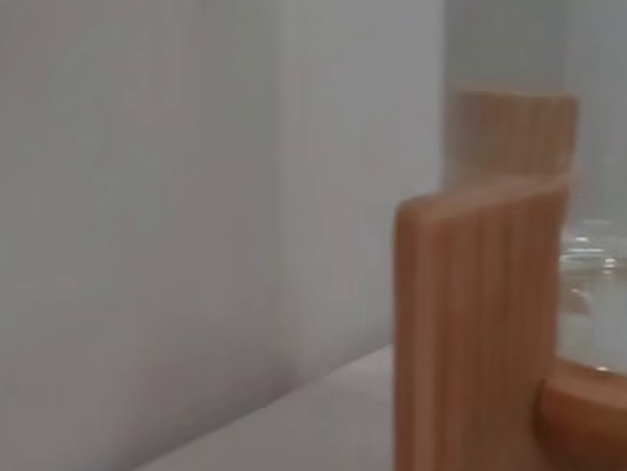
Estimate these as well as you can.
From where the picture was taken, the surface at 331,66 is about 19 in away.
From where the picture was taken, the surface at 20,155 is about 15 in away.
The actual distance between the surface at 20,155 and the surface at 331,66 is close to 6 in.
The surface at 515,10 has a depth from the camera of 10 in.
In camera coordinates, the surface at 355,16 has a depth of 19 in.
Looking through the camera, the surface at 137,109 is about 16 in away.
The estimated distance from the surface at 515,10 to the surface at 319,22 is 8 in.
